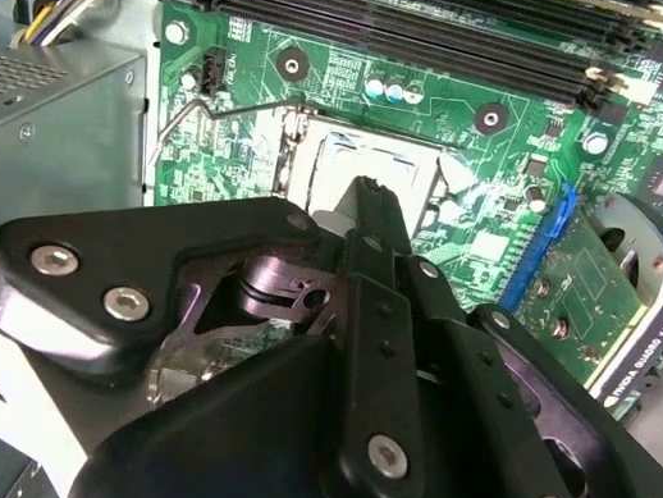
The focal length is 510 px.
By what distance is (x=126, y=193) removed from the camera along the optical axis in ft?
0.711

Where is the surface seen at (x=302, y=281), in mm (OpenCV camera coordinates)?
(-6, 7, 113)

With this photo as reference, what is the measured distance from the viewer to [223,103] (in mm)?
195

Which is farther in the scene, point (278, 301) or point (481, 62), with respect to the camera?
point (481, 62)

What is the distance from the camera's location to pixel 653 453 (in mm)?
239

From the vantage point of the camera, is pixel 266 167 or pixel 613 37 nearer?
pixel 613 37

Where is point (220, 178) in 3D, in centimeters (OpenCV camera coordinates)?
(-4.7, -3.0, 21.3)

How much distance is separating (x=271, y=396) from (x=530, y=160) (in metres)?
0.153

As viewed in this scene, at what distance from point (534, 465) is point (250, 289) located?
2.55 inches

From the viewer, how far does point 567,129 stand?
0.183m

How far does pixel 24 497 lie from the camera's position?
0.615 ft

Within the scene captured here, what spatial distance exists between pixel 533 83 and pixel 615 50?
0.026 meters

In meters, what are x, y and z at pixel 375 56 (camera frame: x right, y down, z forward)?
(0.016, -0.068, 0.179)

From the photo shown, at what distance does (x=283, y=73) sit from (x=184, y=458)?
0.155m

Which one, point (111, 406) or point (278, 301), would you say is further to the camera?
point (278, 301)

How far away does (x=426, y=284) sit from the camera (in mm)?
121

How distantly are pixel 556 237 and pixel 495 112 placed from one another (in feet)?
0.173

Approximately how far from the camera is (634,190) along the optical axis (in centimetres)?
19.1

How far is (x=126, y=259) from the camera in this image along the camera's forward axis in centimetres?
7.8

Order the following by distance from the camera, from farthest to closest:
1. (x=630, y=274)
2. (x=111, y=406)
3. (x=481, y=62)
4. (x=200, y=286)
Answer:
(x=481, y=62)
(x=630, y=274)
(x=200, y=286)
(x=111, y=406)

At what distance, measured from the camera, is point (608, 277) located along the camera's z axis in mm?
153

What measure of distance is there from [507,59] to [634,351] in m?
0.101

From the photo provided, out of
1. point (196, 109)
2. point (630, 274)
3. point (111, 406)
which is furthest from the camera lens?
point (196, 109)
